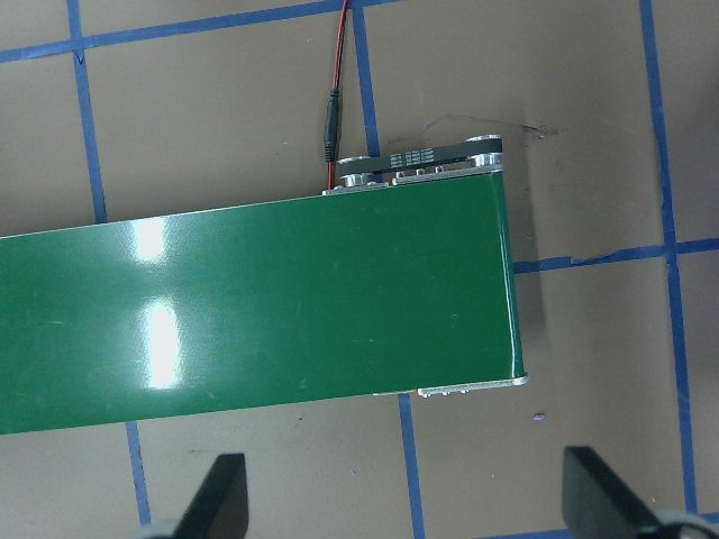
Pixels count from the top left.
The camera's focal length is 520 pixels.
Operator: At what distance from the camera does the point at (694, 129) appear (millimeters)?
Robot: Approximately 428 millimeters
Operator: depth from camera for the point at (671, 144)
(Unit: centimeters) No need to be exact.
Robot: Approximately 43 centimeters
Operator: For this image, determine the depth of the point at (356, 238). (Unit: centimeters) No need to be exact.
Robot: Approximately 38 centimeters
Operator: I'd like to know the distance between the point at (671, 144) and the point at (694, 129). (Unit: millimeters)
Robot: Approximately 23 millimeters
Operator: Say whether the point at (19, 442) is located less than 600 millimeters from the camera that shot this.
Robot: Yes
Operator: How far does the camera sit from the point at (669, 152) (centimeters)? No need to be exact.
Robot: Approximately 43 centimeters
